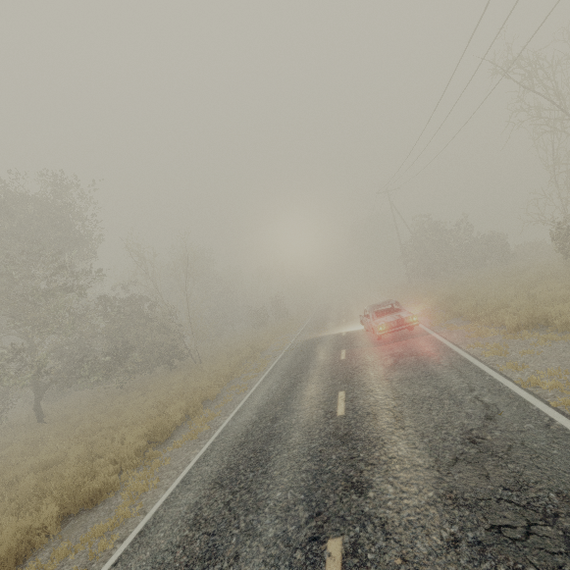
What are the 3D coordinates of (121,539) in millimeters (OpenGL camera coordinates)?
(-2888, -4485, -5695)

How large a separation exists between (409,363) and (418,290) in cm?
1908

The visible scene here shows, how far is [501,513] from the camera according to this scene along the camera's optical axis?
11.9 ft

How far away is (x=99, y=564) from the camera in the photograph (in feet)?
17.1

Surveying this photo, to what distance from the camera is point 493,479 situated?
4.16 meters

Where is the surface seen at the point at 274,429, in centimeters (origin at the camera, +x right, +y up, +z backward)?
(-26, -352, -777)

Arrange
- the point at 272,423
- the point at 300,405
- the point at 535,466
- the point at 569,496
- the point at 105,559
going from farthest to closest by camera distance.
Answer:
the point at 300,405, the point at 272,423, the point at 105,559, the point at 535,466, the point at 569,496

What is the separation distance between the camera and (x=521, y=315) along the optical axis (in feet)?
33.7

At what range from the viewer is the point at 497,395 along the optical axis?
629cm

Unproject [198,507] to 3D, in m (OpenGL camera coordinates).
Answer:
(-1.49, -3.86, -5.57)

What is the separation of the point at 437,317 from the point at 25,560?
16097mm

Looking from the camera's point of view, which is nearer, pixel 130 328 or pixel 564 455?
pixel 564 455

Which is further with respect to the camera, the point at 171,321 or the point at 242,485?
the point at 171,321

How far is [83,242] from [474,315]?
22.9 metres

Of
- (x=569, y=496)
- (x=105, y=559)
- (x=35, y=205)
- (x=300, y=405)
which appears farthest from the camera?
(x=35, y=205)

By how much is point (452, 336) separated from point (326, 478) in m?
8.68

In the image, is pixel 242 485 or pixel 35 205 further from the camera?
pixel 35 205

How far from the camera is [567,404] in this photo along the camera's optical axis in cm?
552

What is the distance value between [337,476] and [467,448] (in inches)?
80.9

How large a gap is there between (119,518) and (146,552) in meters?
2.09

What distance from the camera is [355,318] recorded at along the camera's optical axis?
22.2 m

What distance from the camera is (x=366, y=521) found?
160 inches
